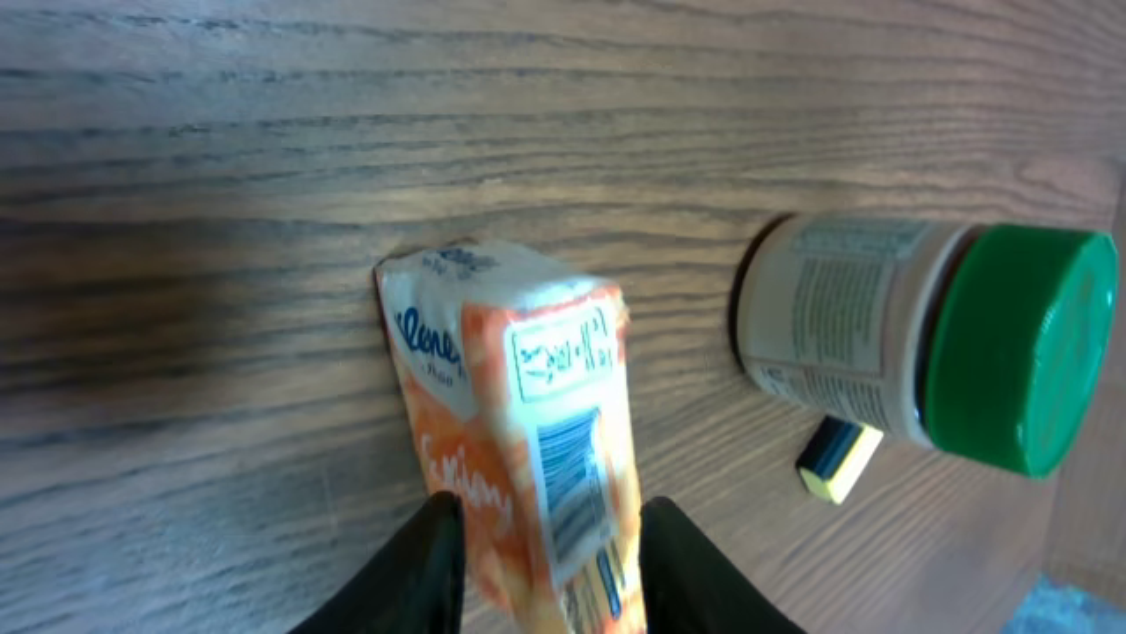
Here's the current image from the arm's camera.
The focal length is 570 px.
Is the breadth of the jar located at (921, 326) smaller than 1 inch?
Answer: No.
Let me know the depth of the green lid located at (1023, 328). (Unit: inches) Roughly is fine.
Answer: 5
